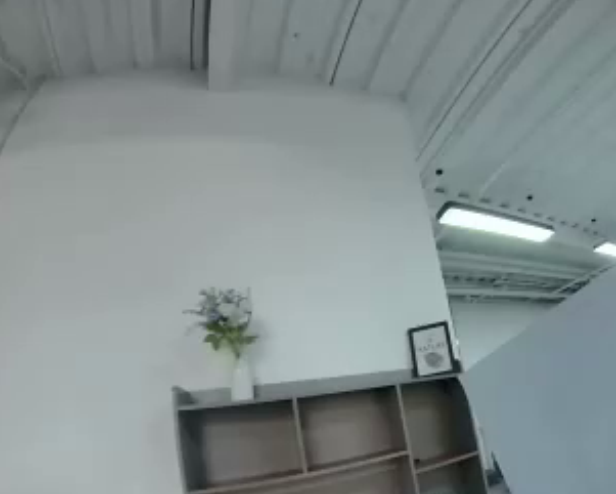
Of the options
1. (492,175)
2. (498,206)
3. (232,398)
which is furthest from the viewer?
(498,206)

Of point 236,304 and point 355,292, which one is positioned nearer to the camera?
point 236,304

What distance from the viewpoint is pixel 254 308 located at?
1.113 meters

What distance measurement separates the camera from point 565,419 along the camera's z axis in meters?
0.143

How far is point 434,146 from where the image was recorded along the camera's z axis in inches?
93.16

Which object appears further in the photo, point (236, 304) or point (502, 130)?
point (502, 130)

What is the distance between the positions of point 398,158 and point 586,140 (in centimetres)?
190.5

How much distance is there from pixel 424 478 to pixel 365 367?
1.512ft

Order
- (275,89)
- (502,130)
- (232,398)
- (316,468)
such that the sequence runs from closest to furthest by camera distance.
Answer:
1. (316,468)
2. (232,398)
3. (275,89)
4. (502,130)

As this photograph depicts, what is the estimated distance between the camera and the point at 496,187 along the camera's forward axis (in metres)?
2.692

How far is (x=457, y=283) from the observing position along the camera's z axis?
4387mm

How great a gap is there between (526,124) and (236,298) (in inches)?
94.70

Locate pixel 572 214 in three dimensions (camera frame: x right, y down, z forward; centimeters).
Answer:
(297.9, -62.4, 288.0)

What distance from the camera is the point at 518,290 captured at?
4435 mm

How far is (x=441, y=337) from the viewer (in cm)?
104.2

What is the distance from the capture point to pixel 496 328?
447.7cm

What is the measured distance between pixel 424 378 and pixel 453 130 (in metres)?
2.001

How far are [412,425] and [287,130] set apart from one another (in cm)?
144.1

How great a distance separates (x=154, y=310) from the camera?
1.076 meters

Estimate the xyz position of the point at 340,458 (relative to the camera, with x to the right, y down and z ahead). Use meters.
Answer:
(0.059, 0.662, 0.856)

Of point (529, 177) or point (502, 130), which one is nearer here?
point (502, 130)

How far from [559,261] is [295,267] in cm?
445.5

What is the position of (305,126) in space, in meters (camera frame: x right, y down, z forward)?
(-0.032, -0.601, 1.659)
